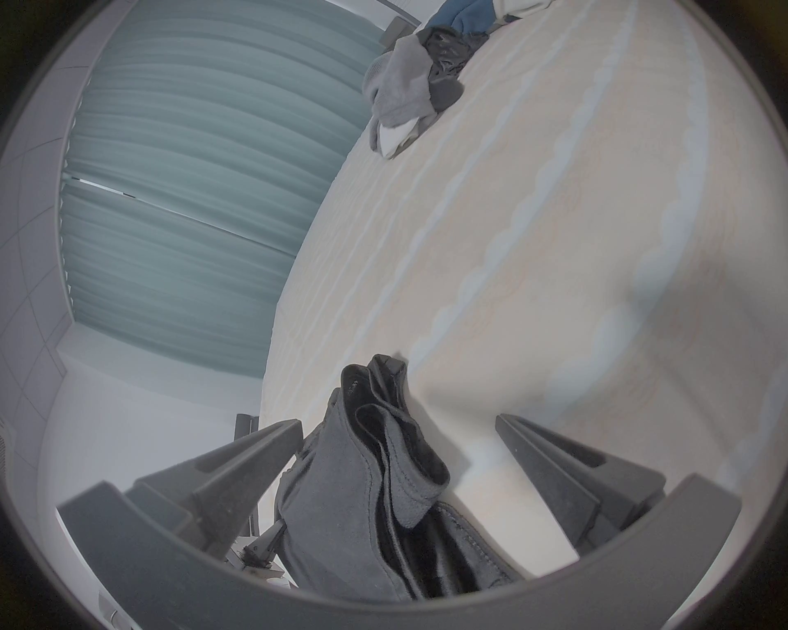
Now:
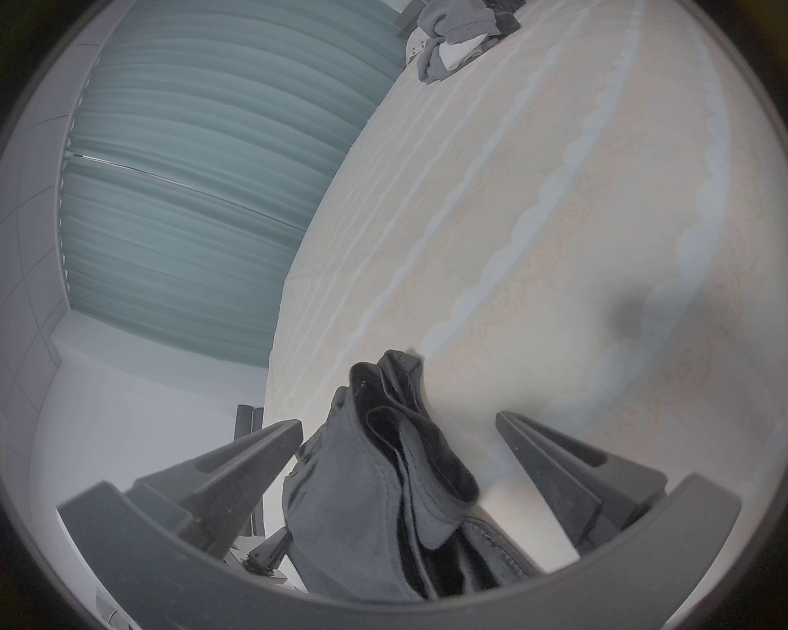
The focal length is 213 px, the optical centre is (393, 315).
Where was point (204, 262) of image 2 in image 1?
[202, 283]
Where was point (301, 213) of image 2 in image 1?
[291, 238]
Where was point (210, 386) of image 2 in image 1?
[210, 396]
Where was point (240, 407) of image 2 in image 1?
[239, 416]
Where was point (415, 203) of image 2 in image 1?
[335, 334]
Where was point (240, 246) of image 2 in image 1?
[235, 269]
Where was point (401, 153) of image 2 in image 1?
[343, 253]
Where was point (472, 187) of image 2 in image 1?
[354, 356]
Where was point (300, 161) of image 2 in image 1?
[288, 189]
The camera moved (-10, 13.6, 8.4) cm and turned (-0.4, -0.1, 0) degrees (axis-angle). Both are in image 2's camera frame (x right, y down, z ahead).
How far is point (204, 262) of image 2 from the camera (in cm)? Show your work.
Same point in image 1: (202, 283)
Lens distortion: too large to triangulate
Estimated depth ≈ 126.2 cm
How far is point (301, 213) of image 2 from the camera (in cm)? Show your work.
Same point in image 1: (291, 238)
Lens distortion: too large to triangulate
Estimated depth ≈ 132.2 cm
